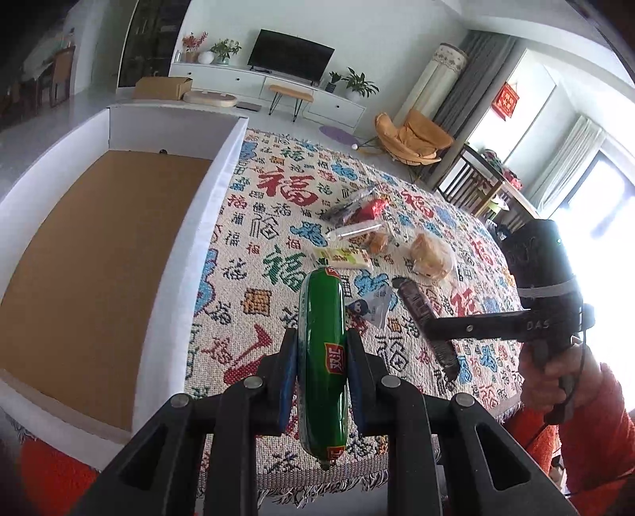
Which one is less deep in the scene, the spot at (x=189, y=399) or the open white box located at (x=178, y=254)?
the spot at (x=189, y=399)
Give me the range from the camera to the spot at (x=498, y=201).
about 1.800 metres
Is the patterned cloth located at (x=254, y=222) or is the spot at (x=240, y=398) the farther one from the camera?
the patterned cloth located at (x=254, y=222)
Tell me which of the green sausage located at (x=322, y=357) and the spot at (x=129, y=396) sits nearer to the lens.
the green sausage located at (x=322, y=357)
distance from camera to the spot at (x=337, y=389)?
about 0.097 metres
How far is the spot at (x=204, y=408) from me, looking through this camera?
about 0.067 metres
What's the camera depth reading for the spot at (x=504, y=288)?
about 0.583 metres
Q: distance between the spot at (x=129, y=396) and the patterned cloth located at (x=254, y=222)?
about 0.280 metres
